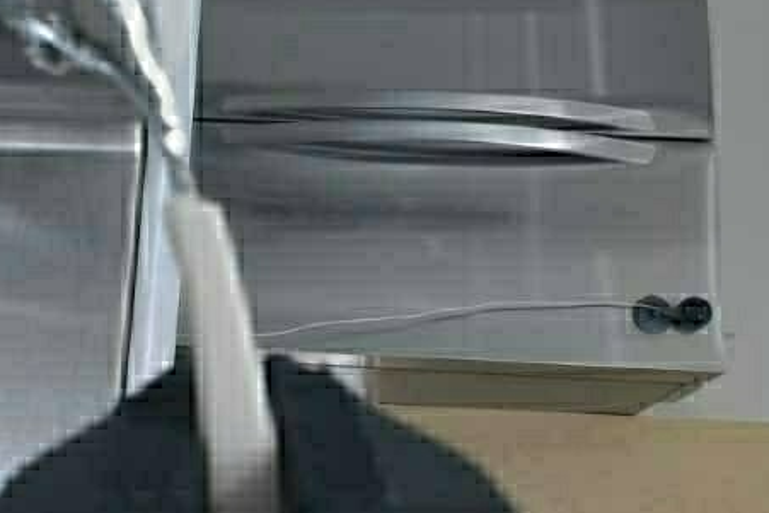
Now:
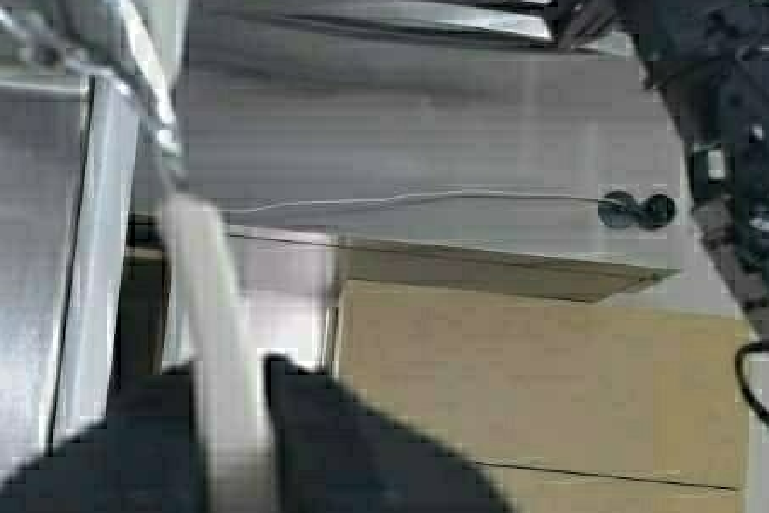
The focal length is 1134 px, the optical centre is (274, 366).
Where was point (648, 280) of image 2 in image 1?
[689, 386]
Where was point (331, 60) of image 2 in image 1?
[348, 183]
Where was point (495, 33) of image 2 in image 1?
[510, 149]
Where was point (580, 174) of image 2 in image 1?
[607, 282]
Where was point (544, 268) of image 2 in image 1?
[579, 379]
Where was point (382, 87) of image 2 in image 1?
[401, 207]
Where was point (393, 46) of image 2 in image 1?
[409, 167]
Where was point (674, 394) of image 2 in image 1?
[722, 504]
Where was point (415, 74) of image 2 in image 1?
[433, 192]
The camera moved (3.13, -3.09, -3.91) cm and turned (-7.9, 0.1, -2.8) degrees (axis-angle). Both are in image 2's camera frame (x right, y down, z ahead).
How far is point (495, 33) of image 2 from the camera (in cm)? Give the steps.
In image 1: (510, 149)
Lens distortion: small
With the camera's turn undone = (510, 149) rotated by (7.9, -0.1, 2.8) degrees = (531, -6)
Shift in y = -6 - 33 = -39 px
Pixels from centre = -6 - 366 = -372 px
Depth = (focal length * move down - pixels from centre * move ahead) / shift = (1134 * (-3.09) - (-372) * (-3.91)) / (-39) = (-3504.06 - 1454.52) / (-39) = -4958.58 / (-39) = 127.1 cm
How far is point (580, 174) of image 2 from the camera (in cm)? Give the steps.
In image 1: (607, 282)
Lens distortion: small
With the camera's turn undone = (607, 282) rotated by (7.9, -0.1, 2.8) degrees = (619, 139)
Shift in x = 619 - 580 = 39 px
Pixels from centre = 619 - 274 = 345 px
Depth = (focal length * move right - pixels from centre * move ahead) / shift = (1134 * 3.13 - 345 * (-3.91)) / 39 = (3549.42 - (-1348.95)) / 39 = 4898.37 / 39 = 125.6 cm
